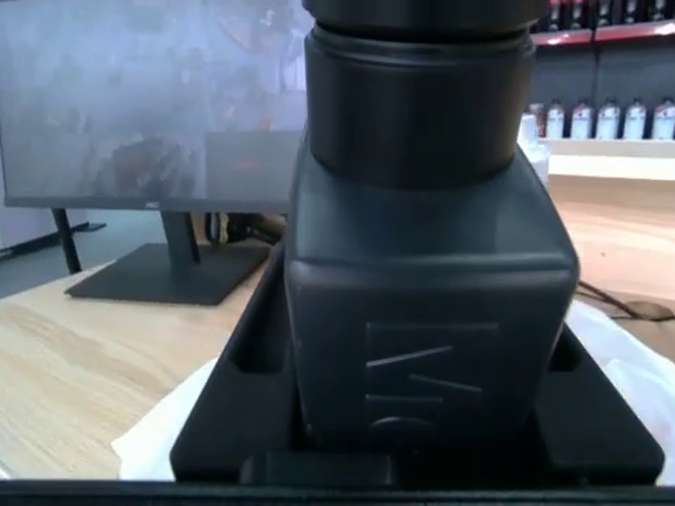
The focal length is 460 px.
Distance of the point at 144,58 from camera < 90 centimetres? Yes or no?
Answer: yes
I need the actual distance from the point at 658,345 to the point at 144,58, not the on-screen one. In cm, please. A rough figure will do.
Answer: 69 centimetres
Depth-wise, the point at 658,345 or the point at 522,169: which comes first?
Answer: the point at 522,169
